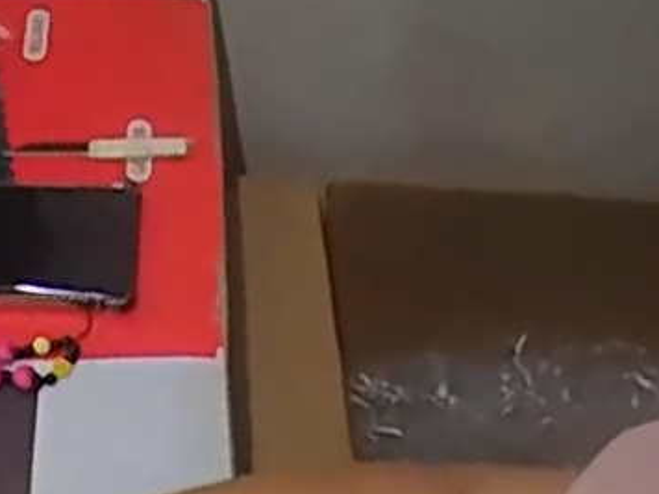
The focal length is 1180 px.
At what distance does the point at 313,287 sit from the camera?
0.722m

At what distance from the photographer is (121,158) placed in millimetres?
631

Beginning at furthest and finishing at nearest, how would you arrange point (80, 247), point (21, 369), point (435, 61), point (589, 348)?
point (589, 348) → point (435, 61) → point (80, 247) → point (21, 369)

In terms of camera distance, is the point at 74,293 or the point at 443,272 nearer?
the point at 74,293

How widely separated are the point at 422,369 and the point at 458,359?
2.9 centimetres

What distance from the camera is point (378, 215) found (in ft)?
2.716

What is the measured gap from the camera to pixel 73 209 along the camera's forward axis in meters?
0.597

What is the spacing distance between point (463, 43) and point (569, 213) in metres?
0.140

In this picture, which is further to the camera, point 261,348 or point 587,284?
point 587,284

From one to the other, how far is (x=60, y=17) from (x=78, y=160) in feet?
0.378

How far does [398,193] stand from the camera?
0.810 metres

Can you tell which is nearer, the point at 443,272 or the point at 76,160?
the point at 76,160

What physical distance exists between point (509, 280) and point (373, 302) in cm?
10.2

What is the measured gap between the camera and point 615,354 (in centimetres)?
94.9

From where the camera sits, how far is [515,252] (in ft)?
2.838

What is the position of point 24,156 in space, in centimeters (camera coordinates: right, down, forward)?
(-16.2, -4.8, 62.1)

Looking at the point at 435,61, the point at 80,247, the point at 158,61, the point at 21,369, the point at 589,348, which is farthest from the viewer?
the point at 589,348

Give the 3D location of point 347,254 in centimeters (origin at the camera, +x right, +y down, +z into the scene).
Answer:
(1.3, 0.5, 86.2)

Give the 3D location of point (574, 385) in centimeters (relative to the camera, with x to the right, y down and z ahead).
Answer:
(19.1, 10.8, 94.5)

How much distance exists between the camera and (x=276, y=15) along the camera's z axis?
0.841 m

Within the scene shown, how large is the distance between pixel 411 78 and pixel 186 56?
244 mm

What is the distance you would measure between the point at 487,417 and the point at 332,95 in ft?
0.910

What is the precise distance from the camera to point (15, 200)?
599 mm
